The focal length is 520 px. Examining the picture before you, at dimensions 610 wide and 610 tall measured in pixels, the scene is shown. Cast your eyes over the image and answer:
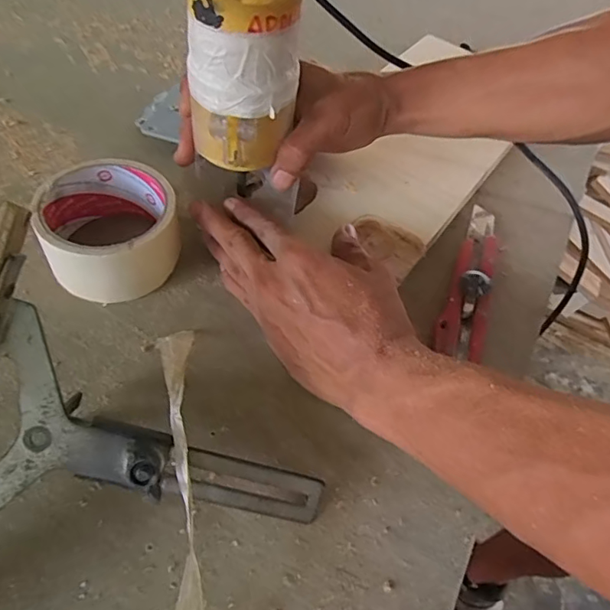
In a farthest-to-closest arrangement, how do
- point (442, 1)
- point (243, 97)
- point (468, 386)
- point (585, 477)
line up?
point (442, 1) > point (243, 97) > point (468, 386) > point (585, 477)

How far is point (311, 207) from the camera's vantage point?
39.9cm

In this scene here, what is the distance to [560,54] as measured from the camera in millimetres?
347

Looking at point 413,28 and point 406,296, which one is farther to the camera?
point 413,28

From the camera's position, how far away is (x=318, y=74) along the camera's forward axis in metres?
0.36

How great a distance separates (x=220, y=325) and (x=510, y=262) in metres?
0.23

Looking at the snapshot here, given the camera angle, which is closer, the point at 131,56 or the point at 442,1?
the point at 131,56

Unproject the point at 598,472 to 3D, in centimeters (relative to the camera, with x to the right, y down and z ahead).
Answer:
(9.6, 5.5, 17.2)

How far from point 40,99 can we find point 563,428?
49.2 cm

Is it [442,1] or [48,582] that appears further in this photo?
[442,1]

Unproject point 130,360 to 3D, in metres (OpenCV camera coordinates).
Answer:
(-0.110, 0.035, 0.327)

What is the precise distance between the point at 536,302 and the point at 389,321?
0.16m

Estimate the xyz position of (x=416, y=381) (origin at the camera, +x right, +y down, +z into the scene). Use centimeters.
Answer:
(5.4, 3.7, 25.2)

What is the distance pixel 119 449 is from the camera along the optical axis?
251 mm

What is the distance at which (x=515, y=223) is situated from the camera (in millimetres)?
442

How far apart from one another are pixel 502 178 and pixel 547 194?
4.2 centimetres

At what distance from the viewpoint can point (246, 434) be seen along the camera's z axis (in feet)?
1.02

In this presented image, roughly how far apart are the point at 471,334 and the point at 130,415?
0.23 meters

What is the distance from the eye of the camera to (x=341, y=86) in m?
0.37

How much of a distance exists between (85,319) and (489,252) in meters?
0.30

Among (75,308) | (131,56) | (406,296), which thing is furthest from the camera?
(131,56)

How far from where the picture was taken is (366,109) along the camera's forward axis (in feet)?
1.21

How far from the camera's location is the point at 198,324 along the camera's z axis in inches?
13.78
